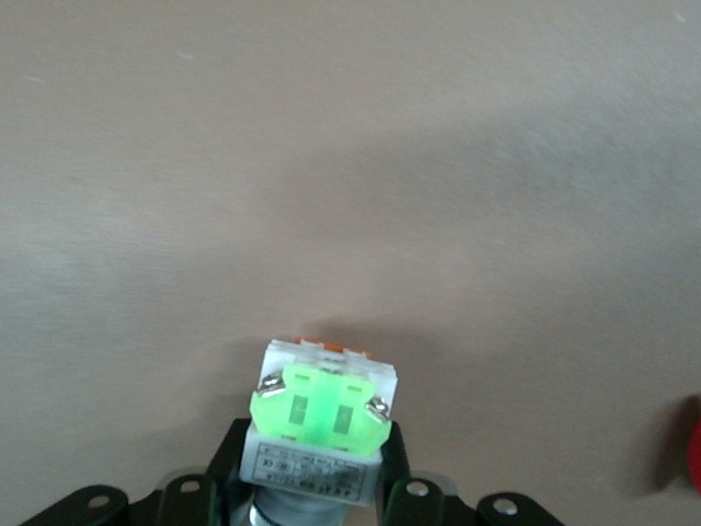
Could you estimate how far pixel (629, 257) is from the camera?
6.6 inches.
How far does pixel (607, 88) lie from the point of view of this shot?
6.4 inches.
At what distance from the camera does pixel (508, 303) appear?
6.6 inches.
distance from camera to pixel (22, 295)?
6.3 inches.
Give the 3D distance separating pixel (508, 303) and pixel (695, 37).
4.1 inches.
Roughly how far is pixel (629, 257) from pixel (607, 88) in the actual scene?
2.2 inches.
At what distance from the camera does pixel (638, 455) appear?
6.8 inches.
